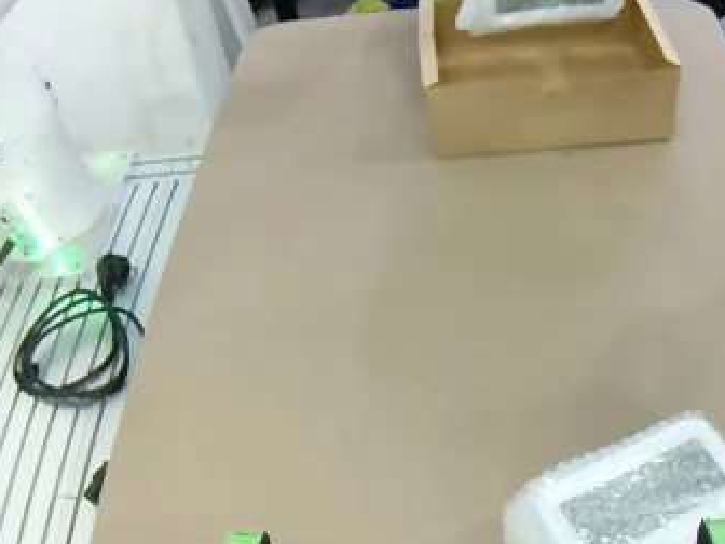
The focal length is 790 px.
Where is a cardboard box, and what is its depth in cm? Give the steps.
Position in the image: (570, 85)
Edge pixels: (421, 78), (677, 56)
Size in the image = √((677 − 421)² + (78 − 56)²) = 257 px
Real size ≈ 24.1 cm
Distance = focal length × real size / size in the image = 790 × 24.1 / 257 = 74.1 cm
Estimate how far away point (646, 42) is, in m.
0.784
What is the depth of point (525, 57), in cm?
86.3
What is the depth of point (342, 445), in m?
0.563
